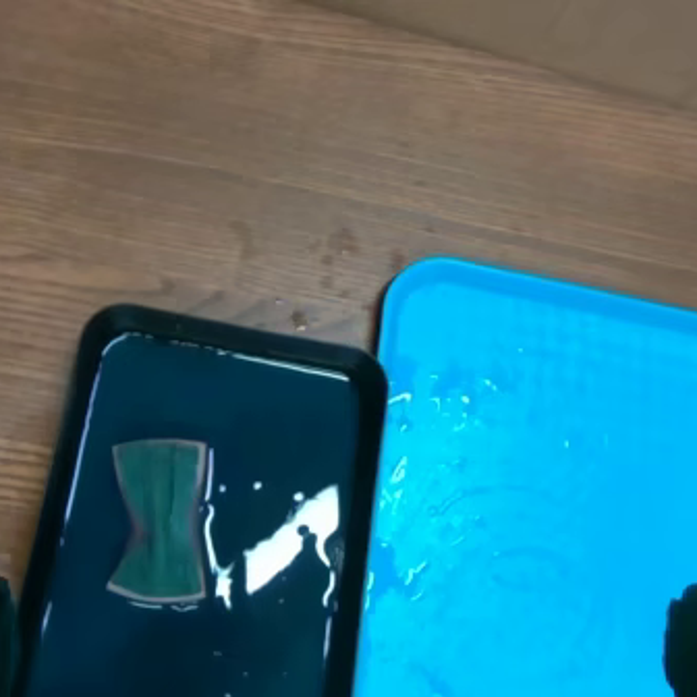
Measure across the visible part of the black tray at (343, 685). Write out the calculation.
True size ≈ 19.3 cm
Edges: (41, 522), (366, 558)
Size in the image = √((366 - 41)² + (558 - 522)²) = 327 px
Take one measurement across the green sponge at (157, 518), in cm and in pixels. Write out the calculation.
True size ≈ 9.6 cm
Edges: (156, 602), (159, 438)
Size in the image = √((159 - 156)² + (602 - 438)²) = 164 px
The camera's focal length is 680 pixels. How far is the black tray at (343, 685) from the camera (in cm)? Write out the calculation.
Depth = focal length × true size / size in the image = 680 × 19.3 / 327 = 40.1 cm
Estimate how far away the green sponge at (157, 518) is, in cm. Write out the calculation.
Depth = focal length × true size / size in the image = 680 × 9.6 / 164 = 39.8 cm
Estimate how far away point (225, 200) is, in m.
0.474
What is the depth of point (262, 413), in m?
0.435
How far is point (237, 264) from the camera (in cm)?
46.3
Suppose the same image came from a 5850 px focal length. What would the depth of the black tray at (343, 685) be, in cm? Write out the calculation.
Depth = focal length × true size / size in the image = 5850 × 19.3 / 327 = 345.3 cm
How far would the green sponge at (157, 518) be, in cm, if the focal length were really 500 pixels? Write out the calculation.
Depth = focal length × true size / size in the image = 500 × 9.6 / 164 = 29.3 cm
